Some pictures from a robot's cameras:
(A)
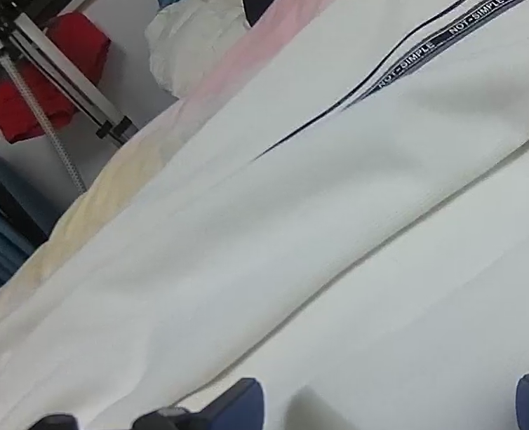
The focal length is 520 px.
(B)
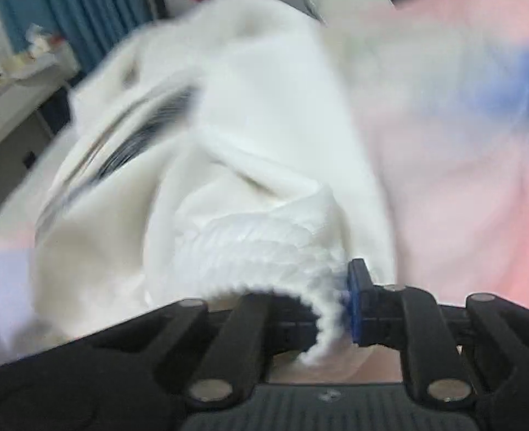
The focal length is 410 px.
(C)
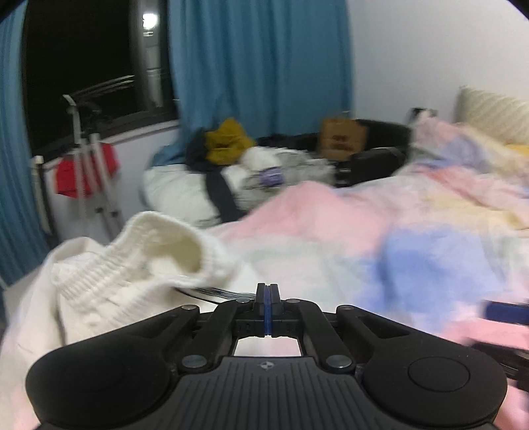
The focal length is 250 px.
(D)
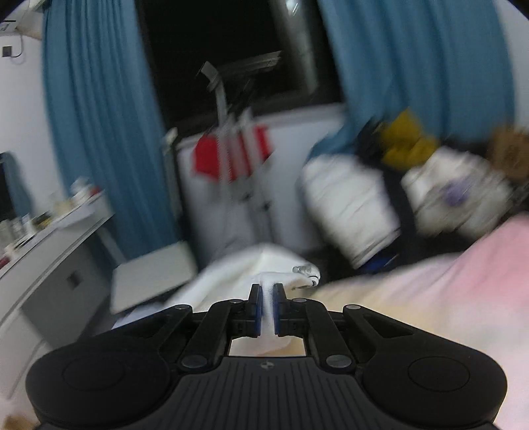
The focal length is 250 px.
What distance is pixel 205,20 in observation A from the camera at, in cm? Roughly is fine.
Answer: The camera is separated from pixel 205,20 in observation A by 108cm.
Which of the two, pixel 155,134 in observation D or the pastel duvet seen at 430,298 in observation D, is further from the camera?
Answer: Of the pair pixel 155,134 in observation D and the pastel duvet seen at 430,298 in observation D, the one farther out is pixel 155,134 in observation D.
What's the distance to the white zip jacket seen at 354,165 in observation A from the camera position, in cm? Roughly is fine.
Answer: The estimated depth of the white zip jacket seen at 354,165 in observation A from the camera is 23cm.
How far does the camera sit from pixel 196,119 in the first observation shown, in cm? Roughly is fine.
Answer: Pixel 196,119 in the first observation shown sits 49cm from the camera.
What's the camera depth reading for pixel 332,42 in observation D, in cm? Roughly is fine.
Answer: Pixel 332,42 in observation D sits 88cm from the camera.
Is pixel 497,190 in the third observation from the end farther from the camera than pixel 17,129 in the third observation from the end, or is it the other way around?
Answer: Between pixel 497,190 in the third observation from the end and pixel 17,129 in the third observation from the end, the one lying at greater depth is pixel 17,129 in the third observation from the end.
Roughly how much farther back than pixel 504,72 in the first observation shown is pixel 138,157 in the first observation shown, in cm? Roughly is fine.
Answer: Pixel 138,157 in the first observation shown sits deeper in the scene than pixel 504,72 in the first observation shown, by 35cm.
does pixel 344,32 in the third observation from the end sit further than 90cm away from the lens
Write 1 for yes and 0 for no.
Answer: 0
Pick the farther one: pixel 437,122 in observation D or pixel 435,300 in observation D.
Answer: Comparing pixel 437,122 in observation D with pixel 435,300 in observation D, the object at greater depth is pixel 437,122 in observation D.
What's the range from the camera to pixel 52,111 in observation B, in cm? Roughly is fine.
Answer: The camera sees pixel 52,111 in observation B at a depth of 203cm.
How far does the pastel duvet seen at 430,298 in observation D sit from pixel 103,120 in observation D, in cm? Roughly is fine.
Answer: The real-world distance between pixel 103,120 in observation D and the pastel duvet seen at 430,298 in observation D is approximately 170cm.
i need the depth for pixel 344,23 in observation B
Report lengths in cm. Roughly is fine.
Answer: Along the camera's viewing axis, pixel 344,23 in observation B is 62cm out.
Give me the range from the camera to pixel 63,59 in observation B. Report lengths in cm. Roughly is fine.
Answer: Seen from the camera, pixel 63,59 in observation B lies at a depth of 167cm.
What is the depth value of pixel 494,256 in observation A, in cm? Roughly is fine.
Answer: The distance between the lens and pixel 494,256 in observation A is 18cm.
